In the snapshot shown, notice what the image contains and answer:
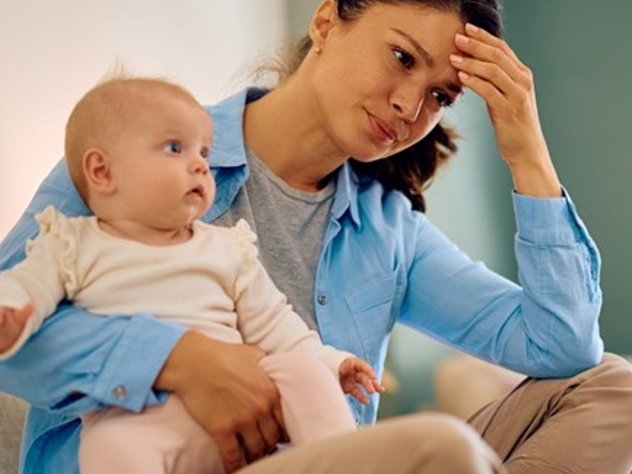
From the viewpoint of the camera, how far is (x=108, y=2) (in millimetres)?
2202

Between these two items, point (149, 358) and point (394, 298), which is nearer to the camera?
point (149, 358)

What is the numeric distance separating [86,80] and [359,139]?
0.92 meters

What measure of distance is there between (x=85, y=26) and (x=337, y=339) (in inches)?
40.6

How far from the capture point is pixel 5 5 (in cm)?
190

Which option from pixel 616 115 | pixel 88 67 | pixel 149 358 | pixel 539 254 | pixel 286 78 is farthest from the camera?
pixel 616 115

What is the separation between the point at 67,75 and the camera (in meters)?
2.06

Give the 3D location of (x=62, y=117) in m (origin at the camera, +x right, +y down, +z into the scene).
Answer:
(-0.47, -0.22, 2.07)

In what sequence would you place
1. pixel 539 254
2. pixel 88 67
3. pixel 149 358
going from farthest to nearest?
pixel 88 67 → pixel 539 254 → pixel 149 358

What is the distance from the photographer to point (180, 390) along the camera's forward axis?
1005 mm

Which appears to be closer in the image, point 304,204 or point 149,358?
point 149,358

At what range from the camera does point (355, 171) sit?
1.52m

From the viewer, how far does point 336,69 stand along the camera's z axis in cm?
139

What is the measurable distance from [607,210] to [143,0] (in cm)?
187

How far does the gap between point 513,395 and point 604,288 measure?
237 centimetres

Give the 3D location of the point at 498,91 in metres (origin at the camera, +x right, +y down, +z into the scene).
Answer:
(0.22, -0.18, 1.33)

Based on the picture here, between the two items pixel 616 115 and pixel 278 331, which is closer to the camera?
pixel 278 331

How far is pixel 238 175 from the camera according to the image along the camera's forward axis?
1.36 metres

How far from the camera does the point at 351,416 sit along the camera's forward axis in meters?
1.04

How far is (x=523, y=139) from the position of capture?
1323mm

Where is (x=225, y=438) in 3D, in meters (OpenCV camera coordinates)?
(-0.08, 0.18, 0.99)

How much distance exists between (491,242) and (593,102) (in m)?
0.62

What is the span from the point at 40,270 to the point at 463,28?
2.05 feet
